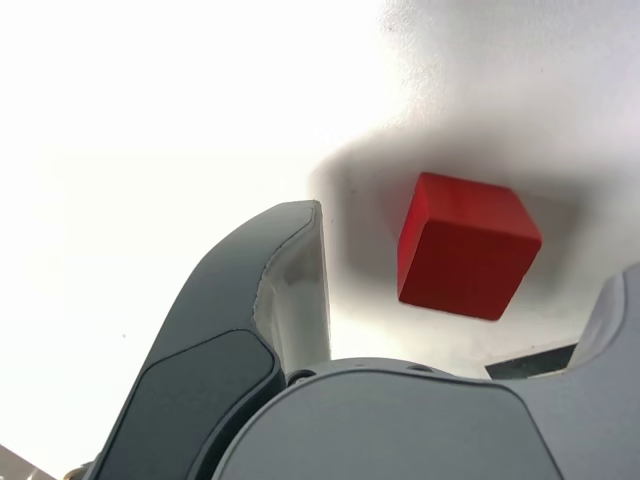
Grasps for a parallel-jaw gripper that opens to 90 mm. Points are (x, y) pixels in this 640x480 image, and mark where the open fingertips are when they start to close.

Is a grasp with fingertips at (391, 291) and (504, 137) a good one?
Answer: Yes

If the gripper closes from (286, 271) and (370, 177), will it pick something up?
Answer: No

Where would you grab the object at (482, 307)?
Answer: [[363, 218], [549, 245]]

